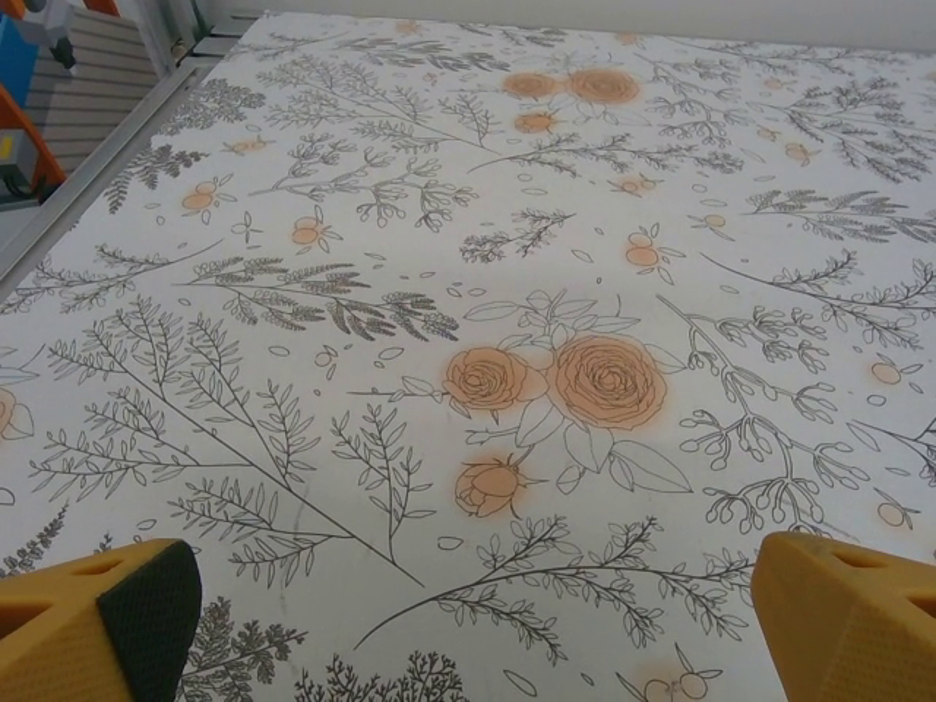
Prompt: The floral cloth at x=473, y=329 — depth? Tell me briefly.
Response: The camera sees the floral cloth at x=473, y=329 at a depth of 21.0 cm.

